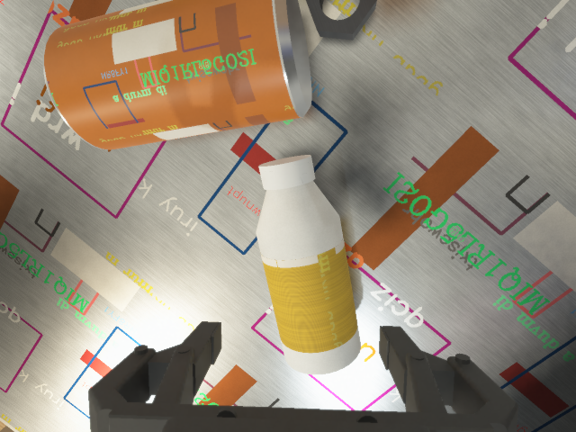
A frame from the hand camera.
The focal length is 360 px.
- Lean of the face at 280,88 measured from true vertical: 53°
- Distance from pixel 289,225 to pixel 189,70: 87mm
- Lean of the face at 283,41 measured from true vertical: 46°
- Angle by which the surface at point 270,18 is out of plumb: 78°
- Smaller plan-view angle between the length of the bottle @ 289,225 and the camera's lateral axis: 79°
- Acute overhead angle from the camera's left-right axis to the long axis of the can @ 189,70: 9°
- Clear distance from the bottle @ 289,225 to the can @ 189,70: 21mm
